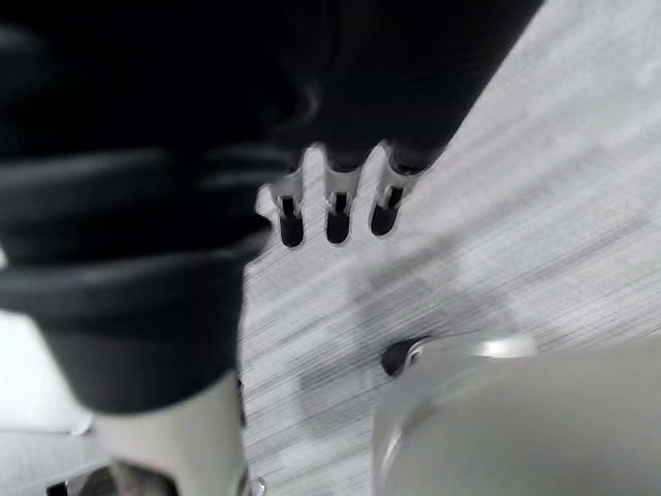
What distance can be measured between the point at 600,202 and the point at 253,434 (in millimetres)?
686

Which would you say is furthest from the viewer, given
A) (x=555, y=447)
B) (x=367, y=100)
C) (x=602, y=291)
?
(x=602, y=291)

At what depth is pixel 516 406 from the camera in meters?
0.142

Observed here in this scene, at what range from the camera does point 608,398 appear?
134 millimetres

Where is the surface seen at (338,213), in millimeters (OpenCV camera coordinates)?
(10, -26, 173)

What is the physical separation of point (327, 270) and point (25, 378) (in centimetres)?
42.9

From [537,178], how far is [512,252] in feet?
0.389

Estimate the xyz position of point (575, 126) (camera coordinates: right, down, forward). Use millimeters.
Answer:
(379, -198, 463)

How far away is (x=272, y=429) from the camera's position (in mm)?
582

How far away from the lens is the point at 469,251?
497 mm

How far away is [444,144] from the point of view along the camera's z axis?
0.084m

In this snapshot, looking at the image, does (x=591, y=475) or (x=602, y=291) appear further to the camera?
(x=602, y=291)

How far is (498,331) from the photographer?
1.540 feet

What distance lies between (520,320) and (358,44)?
0.519m

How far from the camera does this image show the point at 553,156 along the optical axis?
18.52 inches

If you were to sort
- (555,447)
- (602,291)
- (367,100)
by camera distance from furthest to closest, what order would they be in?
(602,291) > (555,447) > (367,100)

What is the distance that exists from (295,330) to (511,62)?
580 mm

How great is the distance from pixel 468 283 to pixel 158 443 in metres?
0.506

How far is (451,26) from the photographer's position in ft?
0.161

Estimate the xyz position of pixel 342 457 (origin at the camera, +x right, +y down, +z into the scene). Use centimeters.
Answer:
(3.7, 33.1, 52.8)

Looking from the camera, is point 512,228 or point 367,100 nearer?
point 367,100

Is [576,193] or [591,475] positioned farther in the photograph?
[576,193]

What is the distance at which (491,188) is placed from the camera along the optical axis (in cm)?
49.6
